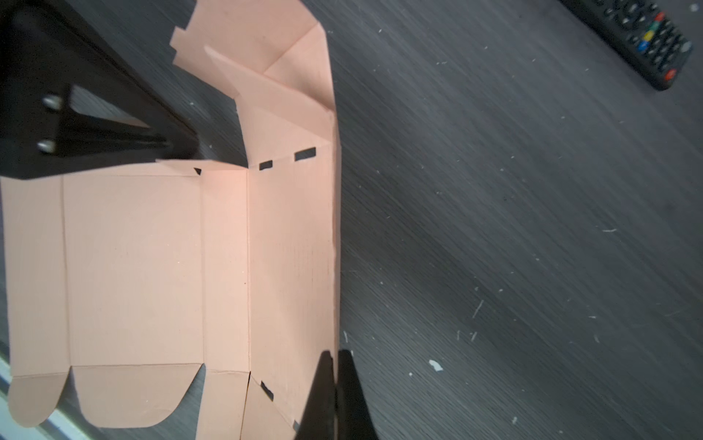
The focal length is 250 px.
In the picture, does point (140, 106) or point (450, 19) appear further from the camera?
point (450, 19)

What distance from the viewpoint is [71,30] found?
114 millimetres

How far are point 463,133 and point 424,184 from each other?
2.14 inches

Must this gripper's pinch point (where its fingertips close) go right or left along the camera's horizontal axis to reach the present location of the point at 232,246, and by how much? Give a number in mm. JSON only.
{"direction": "left", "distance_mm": 79}

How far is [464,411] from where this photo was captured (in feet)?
0.67

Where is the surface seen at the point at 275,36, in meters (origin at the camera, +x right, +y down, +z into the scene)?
(-0.025, -0.074, 0.104)

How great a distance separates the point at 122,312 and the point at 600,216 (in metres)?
0.40

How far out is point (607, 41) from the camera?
219 mm

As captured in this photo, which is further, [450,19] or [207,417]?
[450,19]

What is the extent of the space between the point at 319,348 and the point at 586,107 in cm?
29.2

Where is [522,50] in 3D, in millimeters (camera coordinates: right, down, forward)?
(163, -141, 215)

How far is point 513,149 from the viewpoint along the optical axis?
0.696 feet

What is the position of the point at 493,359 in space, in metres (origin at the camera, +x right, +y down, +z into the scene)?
(0.133, 0.108, 0.207)

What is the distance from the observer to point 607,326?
213mm

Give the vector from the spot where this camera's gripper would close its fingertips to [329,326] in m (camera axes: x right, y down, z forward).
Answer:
(-0.002, -0.012, 0.002)

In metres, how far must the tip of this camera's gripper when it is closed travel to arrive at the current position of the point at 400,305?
0.12

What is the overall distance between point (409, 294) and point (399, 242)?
4.1cm

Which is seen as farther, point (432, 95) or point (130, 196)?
point (432, 95)

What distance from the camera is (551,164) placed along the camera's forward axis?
21.4cm

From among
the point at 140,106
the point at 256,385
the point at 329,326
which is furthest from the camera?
the point at 256,385

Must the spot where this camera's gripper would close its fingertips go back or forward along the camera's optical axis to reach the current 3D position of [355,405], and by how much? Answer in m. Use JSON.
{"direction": "back", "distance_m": 0.028}

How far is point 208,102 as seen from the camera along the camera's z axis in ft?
0.66

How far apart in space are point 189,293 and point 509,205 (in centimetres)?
27.0

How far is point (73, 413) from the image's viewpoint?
0.19 m

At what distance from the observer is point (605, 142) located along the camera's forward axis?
0.22 m

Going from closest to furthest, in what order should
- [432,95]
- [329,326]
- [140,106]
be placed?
[329,326], [140,106], [432,95]

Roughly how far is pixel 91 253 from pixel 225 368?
13.0cm
